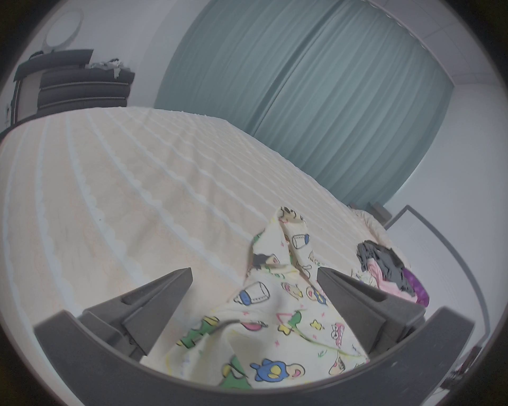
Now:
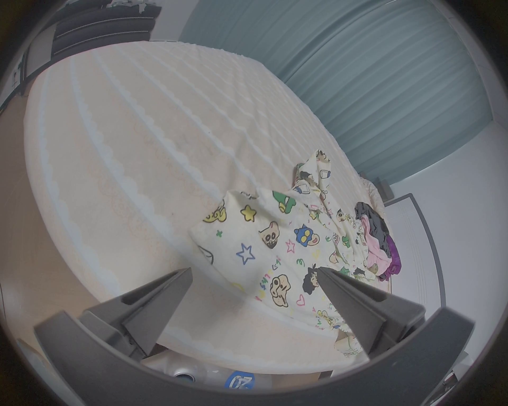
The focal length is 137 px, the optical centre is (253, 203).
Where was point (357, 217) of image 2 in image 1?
[363, 267]
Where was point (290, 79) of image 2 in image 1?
[257, 131]
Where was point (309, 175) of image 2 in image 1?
[267, 259]
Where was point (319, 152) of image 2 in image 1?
[284, 211]
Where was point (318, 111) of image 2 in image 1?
[291, 155]
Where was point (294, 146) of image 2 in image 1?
[254, 206]
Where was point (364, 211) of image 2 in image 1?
[368, 253]
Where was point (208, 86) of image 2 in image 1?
[134, 151]
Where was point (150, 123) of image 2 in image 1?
[42, 214]
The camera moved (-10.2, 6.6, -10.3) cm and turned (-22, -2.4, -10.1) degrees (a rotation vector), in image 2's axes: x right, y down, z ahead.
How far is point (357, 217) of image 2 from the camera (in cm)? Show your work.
In image 1: (363, 267)
Lens distortion: too large to triangulate
Estimated depth: about 53.2 cm
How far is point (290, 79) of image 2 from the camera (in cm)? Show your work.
In image 1: (257, 131)
Lens distortion: too large to triangulate
Estimated depth: about 106.2 cm
